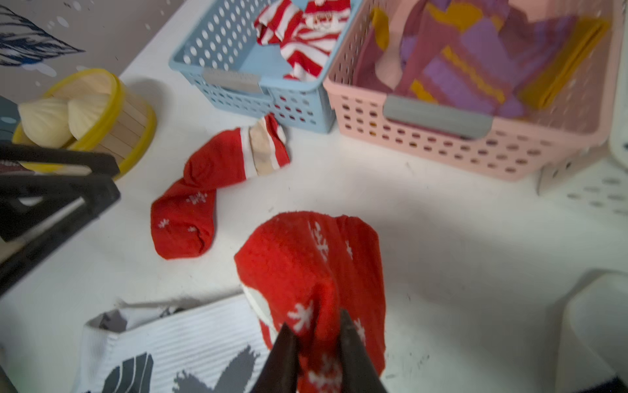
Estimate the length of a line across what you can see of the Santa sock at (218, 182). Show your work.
Real size ≈ 20.9 cm
Edge pixels: (155, 249), (276, 121)
Size in the image = sqrt((276 - 155)^2 + (249 - 121)^2) = 176 px
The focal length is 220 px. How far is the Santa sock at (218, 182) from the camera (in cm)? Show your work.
Depth = focal length * real size / size in the image = 220 * 20.9 / 176 = 26.1 cm
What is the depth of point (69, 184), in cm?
11.4
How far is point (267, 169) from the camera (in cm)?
27.8
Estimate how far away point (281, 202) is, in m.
0.266
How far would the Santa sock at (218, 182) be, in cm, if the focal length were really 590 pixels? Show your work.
Depth = focal length * real size / size in the image = 590 * 20.9 / 176 = 70.1 cm
